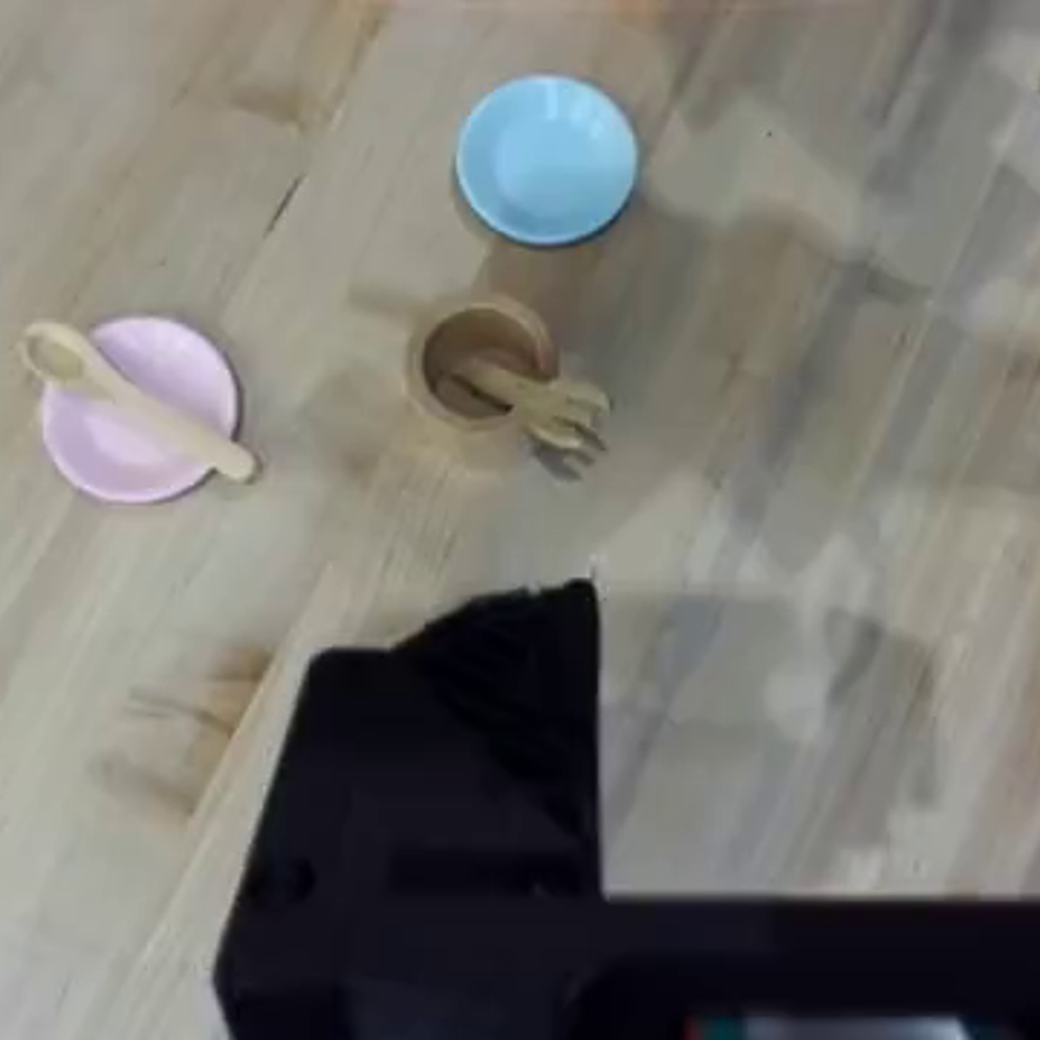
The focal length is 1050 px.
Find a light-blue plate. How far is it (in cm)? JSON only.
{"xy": [547, 140], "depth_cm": 46.9}
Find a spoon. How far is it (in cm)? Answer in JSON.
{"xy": [62, 356], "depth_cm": 43.5}
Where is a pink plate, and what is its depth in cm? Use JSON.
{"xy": [119, 463], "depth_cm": 43.7}
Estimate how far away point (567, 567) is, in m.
0.443
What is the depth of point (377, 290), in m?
0.459
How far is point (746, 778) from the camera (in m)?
0.433
